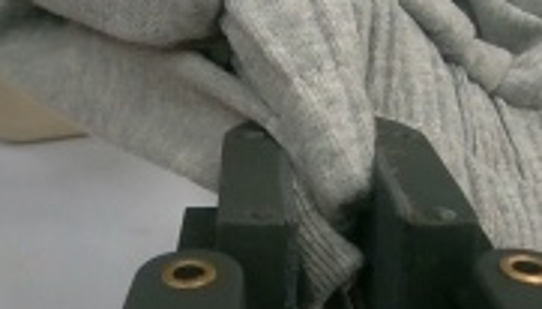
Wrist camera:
<question>camera to point [175, 31] distance pls
Give it in metres. Tell me briefly.</question>
<answer>From the lens, point [175, 31] is about 0.111 m away.</answer>
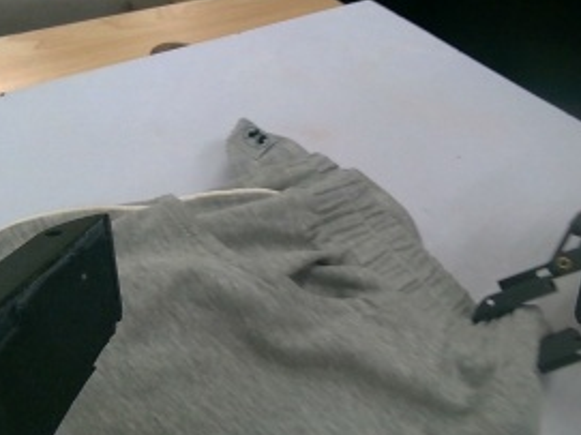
<question>camera to point [50, 18] distance pls
Give it in metres. Tell me briefly.</question>
<answer>From the lens, point [50, 18] is about 1.674 m away.</answer>
